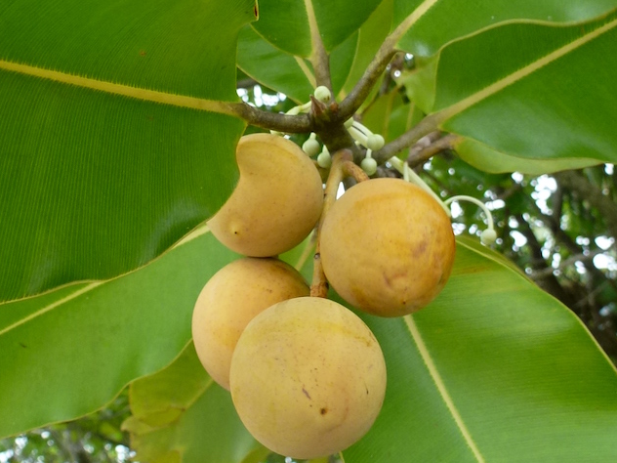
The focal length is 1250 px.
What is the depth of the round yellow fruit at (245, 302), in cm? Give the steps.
Edge pixels: (292, 266), (205, 370)
Actual size ≈ 3.5 cm
Size in pixels = √((292 - 205)² + (370 - 266)²) = 136 px
Depth = focal length · actual size / size in pixels = 1250 · 3.5 / 136 = 32.2 cm
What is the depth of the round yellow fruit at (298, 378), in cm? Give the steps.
Edge pixels: (307, 296), (307, 459)
Actual size ≈ 3.8 cm
Size in pixels = 459 - 296 = 163 px
Depth = focal length · actual size / size in pixels = 1250 · 3.8 / 163 = 29.1 cm
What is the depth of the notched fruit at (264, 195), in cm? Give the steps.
Edge pixels: (290, 140), (246, 256)
Actual size ≈ 3.2 cm
Size in pixels = √((290 - 246)² + (256 - 140)²) = 124 px
Depth = focal length · actual size / size in pixels = 1250 · 3.2 / 124 = 32.3 cm
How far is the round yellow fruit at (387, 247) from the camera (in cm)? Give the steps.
Edge pixels: (387, 177), (387, 317)
Actual size ≈ 3.4 cm
Size in pixels = 317 - 177 = 140 px
Depth = focal length · actual size / size in pixels = 1250 · 3.4 / 140 = 30.4 cm
